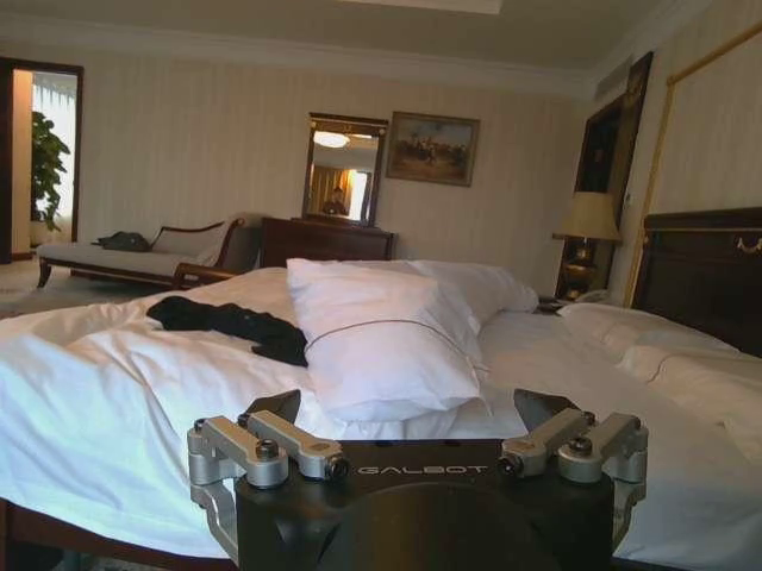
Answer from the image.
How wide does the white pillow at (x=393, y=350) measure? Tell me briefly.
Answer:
36 cm
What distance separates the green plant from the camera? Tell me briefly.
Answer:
Estimated at 521 cm.
